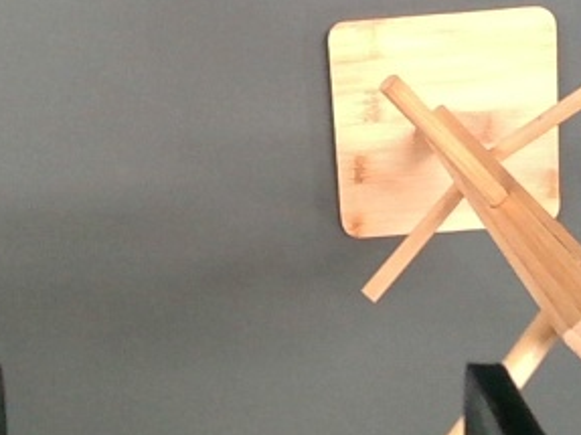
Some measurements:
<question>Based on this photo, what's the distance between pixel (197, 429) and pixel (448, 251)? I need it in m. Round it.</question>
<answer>0.25 meters</answer>
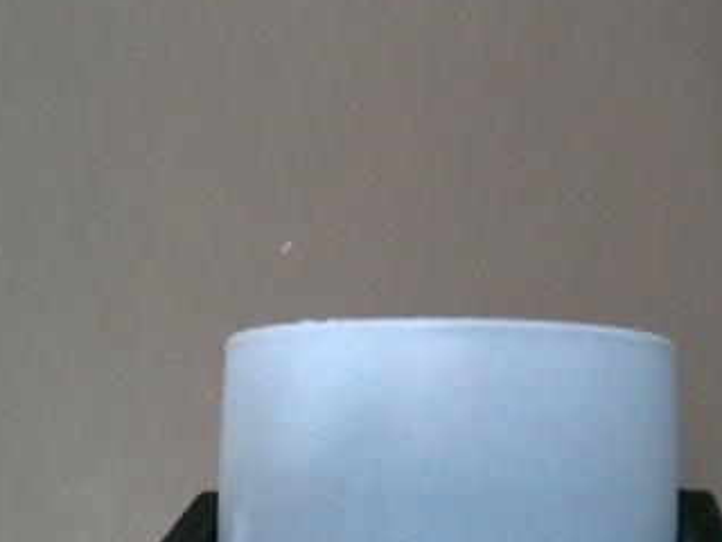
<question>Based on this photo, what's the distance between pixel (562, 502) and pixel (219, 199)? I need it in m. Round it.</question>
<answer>0.39 meters</answer>
